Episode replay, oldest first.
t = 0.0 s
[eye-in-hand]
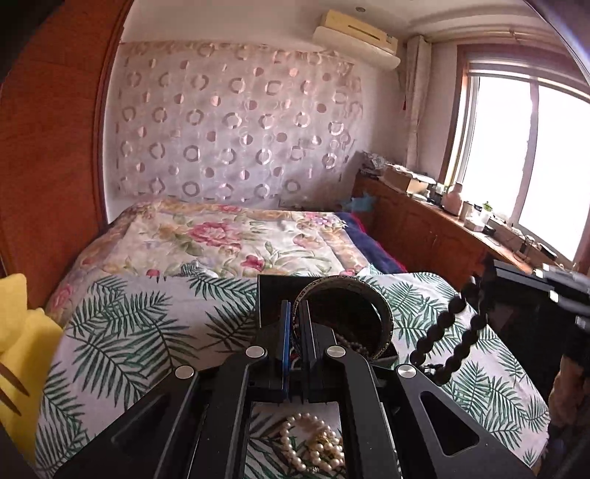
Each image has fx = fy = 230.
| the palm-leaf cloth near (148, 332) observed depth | 0.7 feet |
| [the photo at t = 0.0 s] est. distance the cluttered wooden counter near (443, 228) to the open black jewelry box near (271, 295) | 4.7 feet |
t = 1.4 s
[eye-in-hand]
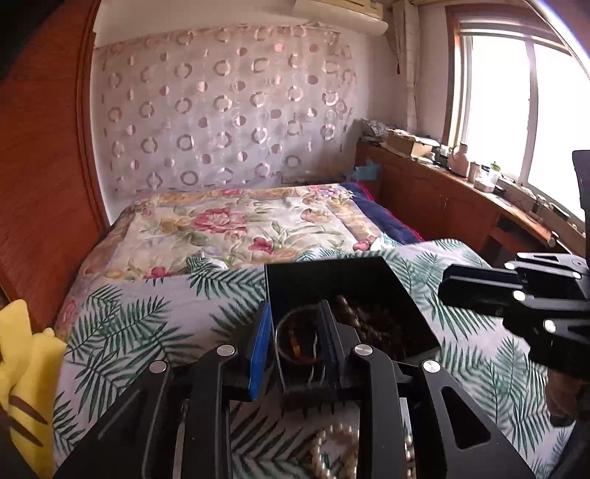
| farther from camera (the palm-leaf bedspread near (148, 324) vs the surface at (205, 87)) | the surface at (205, 87) |
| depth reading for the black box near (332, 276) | 0.8 feet |
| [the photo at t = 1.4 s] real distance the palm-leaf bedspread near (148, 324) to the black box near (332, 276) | 0.7 feet |
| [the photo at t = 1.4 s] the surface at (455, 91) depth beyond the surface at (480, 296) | 3.5 feet |
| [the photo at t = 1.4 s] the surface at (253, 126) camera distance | 5.5 feet |
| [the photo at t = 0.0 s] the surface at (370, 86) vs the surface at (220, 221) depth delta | 1.8 feet |
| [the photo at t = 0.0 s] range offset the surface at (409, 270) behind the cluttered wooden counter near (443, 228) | 1.0 feet |
